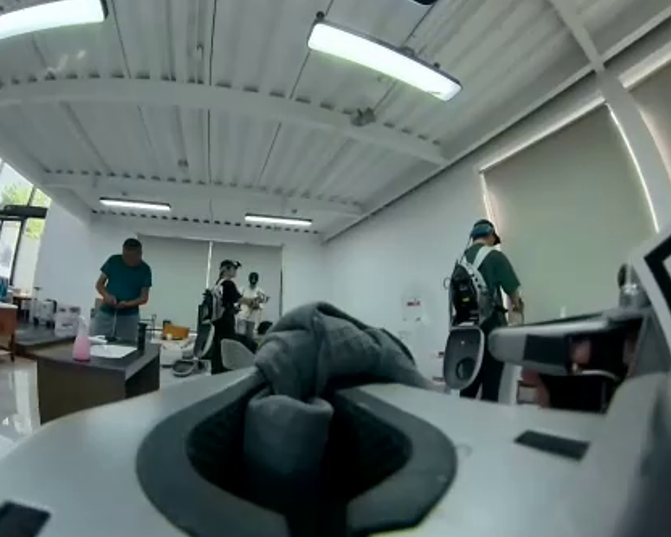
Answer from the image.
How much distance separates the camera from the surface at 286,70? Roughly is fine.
164 cm
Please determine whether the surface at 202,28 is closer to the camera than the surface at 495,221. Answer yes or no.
yes
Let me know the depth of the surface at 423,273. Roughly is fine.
346 cm
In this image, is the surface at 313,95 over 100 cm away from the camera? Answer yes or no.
yes
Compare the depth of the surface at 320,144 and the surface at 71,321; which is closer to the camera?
the surface at 320,144
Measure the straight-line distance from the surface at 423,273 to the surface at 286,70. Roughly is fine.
298 cm
